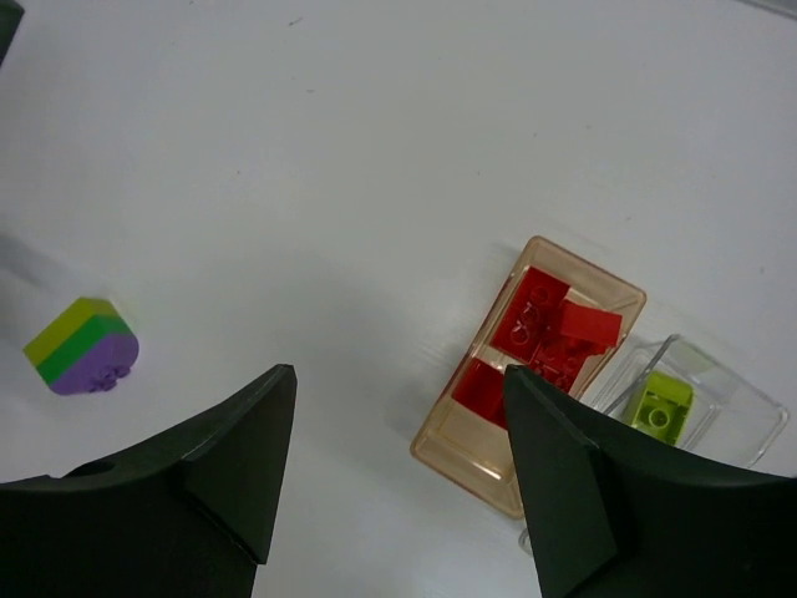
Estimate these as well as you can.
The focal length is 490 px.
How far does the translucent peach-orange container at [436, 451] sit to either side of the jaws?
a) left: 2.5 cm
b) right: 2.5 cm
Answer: b) right: 2.5 cm
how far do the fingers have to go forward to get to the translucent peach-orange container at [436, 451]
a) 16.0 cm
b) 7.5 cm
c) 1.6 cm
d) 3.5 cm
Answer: b) 7.5 cm
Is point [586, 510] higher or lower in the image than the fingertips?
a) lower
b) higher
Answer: a) lower
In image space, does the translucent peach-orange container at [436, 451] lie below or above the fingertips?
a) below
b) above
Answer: a) below
